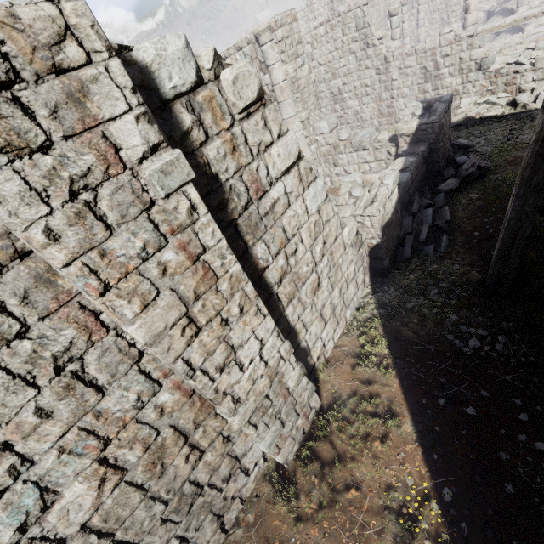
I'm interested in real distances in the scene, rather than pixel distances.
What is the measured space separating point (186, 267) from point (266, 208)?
1.73 meters

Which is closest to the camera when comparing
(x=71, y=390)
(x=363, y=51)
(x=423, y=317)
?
(x=71, y=390)

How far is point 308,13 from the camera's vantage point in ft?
75.0

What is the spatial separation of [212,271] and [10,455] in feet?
7.26

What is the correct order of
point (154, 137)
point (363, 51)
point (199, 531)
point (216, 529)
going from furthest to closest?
point (363, 51) → point (216, 529) → point (199, 531) → point (154, 137)

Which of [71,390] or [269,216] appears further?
[269,216]

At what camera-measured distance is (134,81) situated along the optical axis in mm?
2424

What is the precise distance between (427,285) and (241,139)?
18.3ft

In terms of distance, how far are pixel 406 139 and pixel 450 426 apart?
8752mm

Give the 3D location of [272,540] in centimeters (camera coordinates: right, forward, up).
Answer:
(1, 420, -414)

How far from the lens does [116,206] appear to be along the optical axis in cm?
211

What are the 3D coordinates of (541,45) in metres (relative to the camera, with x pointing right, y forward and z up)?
(11.30, 11.39, 9.49)

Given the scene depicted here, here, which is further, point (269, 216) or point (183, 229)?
point (269, 216)

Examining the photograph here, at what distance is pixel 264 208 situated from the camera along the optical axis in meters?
3.92

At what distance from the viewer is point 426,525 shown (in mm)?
3660

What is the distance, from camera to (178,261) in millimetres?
2592

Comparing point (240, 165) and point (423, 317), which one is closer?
point (240, 165)

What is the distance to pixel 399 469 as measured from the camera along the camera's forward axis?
13.9 feet

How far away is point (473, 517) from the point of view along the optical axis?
3.58 meters

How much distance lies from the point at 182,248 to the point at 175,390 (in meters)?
1.81

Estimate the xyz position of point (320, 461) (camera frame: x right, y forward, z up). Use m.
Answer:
(0.84, 4.74, -3.29)

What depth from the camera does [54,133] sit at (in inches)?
69.9

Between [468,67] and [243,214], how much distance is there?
14.8m
